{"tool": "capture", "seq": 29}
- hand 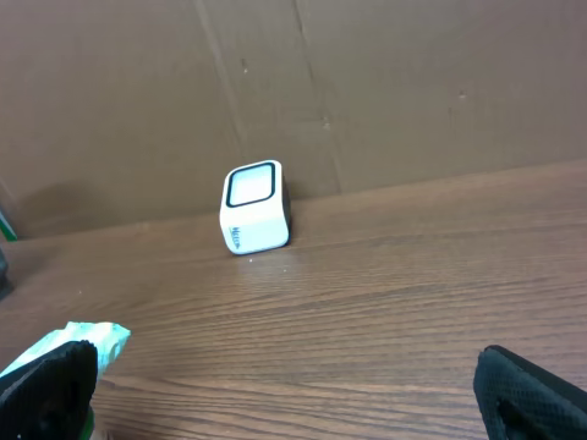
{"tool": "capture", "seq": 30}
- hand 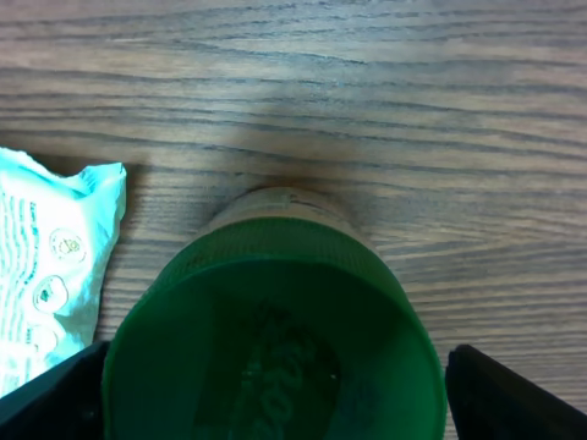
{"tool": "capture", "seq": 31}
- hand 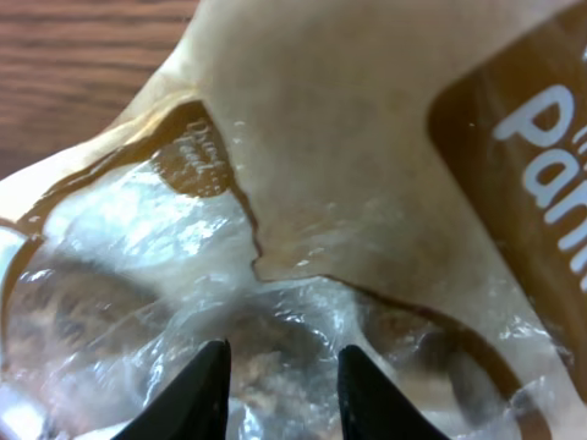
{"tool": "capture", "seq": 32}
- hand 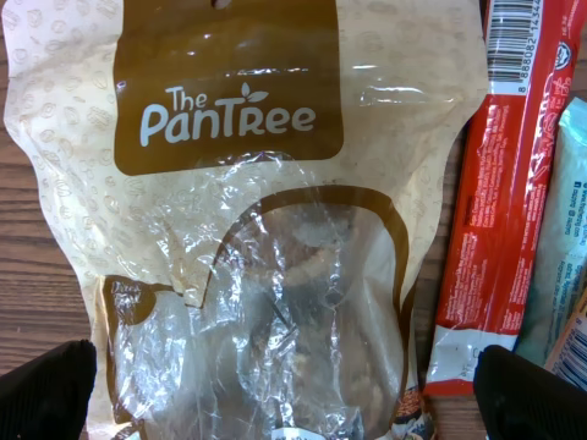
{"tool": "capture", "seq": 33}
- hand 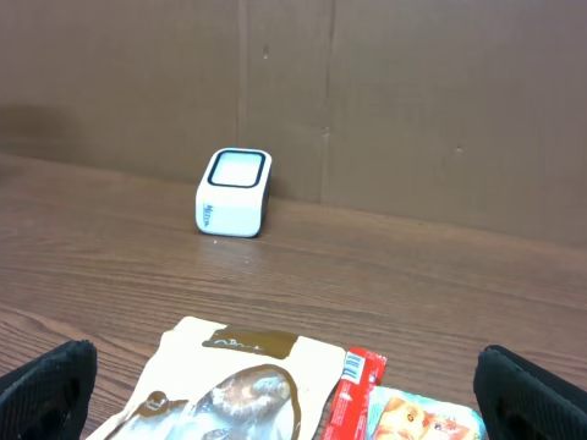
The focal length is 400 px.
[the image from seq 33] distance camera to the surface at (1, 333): 35 cm.
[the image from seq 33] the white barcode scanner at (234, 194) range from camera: 52 cm.
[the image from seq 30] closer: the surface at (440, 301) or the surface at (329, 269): The surface at (329, 269).
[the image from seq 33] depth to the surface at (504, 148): 53 cm.
